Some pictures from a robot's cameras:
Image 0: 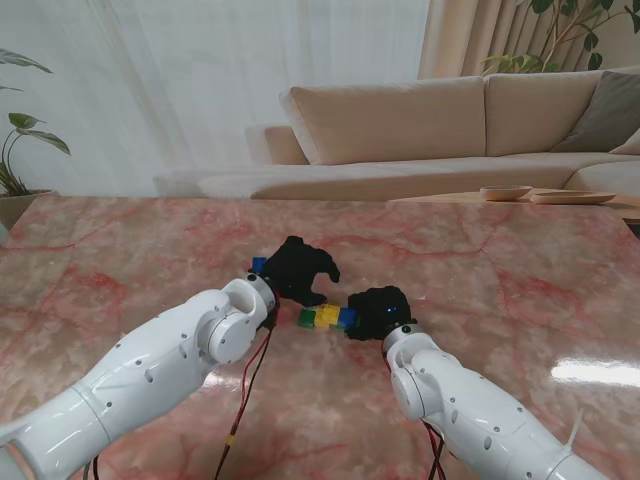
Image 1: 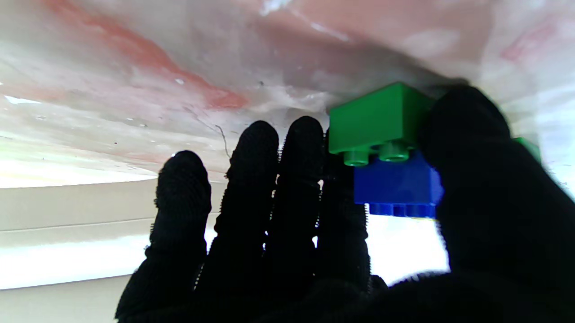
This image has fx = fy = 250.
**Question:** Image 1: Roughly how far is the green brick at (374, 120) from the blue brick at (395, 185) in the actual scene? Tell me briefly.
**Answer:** Around 2.7 cm, point to point.

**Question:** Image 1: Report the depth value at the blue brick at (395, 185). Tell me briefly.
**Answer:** About 9.2 cm.

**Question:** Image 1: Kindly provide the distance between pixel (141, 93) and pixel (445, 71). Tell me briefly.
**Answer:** Best guess: 11.2 cm.

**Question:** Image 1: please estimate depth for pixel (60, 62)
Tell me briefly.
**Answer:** Close to 8.4 cm.

